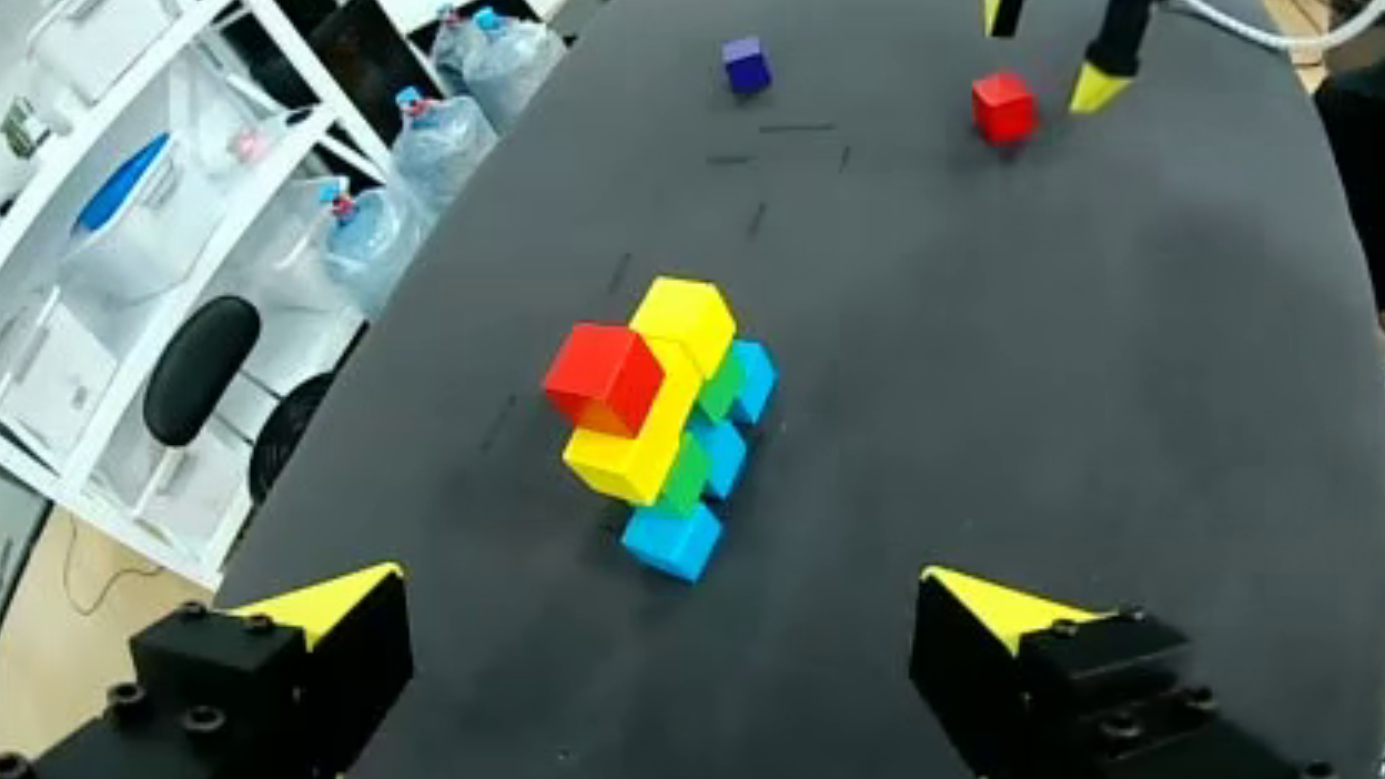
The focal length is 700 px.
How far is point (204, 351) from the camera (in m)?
1.064
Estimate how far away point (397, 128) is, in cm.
181.2
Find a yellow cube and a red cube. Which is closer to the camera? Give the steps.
Yellow cube: pixel (680, 307), depth ≈ 29.5 cm
Red cube: pixel (607, 374), depth ≈ 25.0 cm
Depths: 25.0 < 29.5
Closer to the camera: red cube
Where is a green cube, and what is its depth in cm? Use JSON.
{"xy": [687, 474], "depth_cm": 29.3}
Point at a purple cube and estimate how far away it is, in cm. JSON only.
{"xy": [747, 71], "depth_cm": 52.0}
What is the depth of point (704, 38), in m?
0.619
